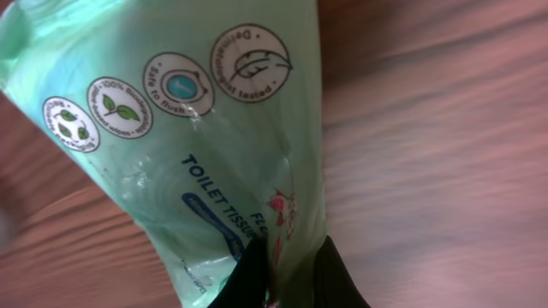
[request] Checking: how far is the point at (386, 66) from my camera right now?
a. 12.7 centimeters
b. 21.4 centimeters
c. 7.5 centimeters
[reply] c
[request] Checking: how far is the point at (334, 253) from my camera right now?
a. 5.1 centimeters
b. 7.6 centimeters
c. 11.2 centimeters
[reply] b
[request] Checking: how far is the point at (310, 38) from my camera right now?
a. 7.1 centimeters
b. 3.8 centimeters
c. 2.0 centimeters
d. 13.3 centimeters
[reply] a
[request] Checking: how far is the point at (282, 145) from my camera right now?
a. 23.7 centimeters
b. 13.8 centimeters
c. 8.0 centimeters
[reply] c
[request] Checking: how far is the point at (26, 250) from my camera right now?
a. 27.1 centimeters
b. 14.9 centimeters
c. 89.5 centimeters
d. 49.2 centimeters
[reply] b
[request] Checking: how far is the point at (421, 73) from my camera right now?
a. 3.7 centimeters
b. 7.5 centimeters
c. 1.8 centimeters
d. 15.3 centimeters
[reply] b
